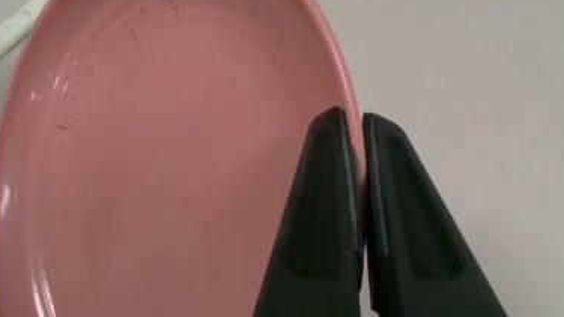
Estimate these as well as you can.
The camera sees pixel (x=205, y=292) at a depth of 6 inches.
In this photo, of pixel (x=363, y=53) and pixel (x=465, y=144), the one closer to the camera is pixel (x=465, y=144).
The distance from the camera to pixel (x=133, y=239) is 7 inches.
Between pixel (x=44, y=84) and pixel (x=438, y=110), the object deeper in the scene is pixel (x=438, y=110).
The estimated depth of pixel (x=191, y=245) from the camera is 6 inches.
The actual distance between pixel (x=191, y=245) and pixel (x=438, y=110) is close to 13 inches.
